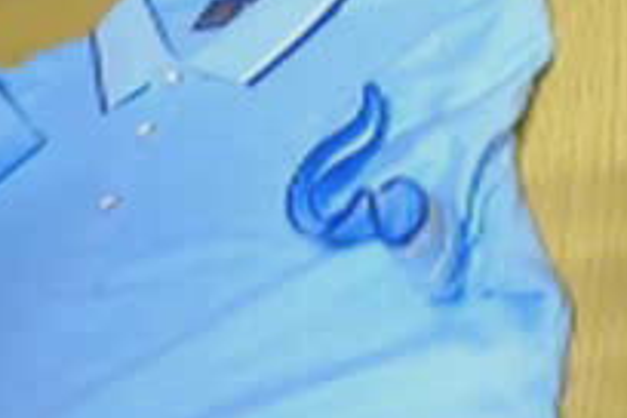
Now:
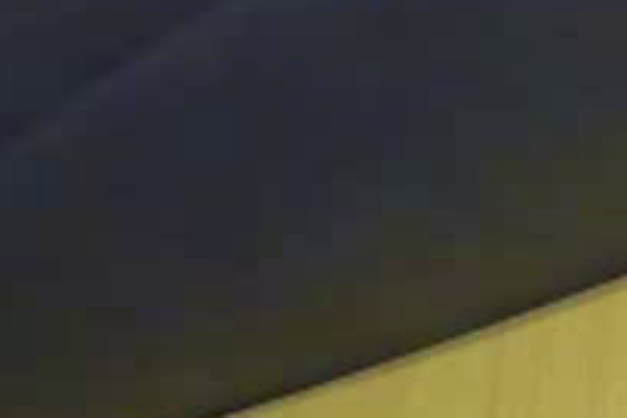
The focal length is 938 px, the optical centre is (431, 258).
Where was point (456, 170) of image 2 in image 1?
out of view
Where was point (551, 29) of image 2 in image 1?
out of view
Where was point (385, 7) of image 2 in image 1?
out of view
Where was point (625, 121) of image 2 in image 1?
out of view
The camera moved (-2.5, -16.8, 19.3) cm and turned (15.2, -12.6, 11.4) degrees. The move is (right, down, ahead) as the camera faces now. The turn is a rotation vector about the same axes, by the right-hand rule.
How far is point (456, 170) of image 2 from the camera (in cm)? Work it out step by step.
In image 1: out of view, so can't triangulate
Depth ≈ 33.1 cm
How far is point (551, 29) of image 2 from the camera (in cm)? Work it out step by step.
In image 1: out of view, so can't triangulate
Depth ≈ 27.9 cm
